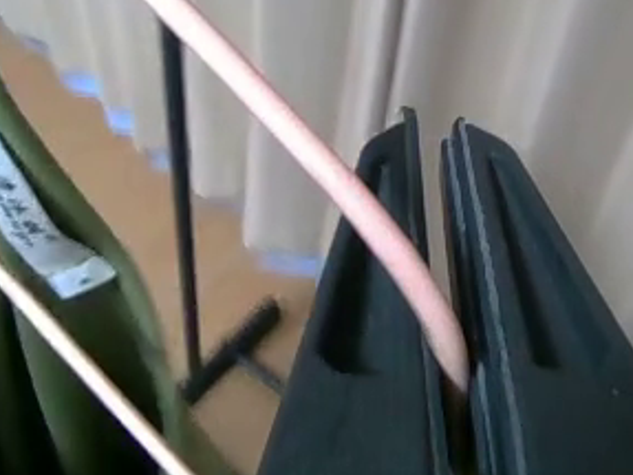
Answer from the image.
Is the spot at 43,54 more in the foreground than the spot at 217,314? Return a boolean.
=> False
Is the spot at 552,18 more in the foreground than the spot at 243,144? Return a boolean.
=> True
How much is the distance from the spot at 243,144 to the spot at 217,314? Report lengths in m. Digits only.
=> 0.28
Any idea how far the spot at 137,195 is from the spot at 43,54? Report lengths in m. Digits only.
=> 0.38
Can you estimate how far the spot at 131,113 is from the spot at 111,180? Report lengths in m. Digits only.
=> 0.14
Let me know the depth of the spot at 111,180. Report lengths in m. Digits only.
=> 1.37
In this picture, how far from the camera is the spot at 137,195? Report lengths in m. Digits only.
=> 1.35
